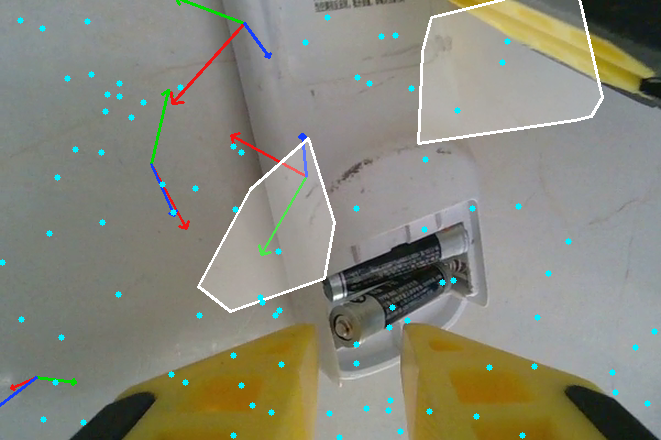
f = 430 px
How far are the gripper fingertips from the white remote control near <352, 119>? 2 in
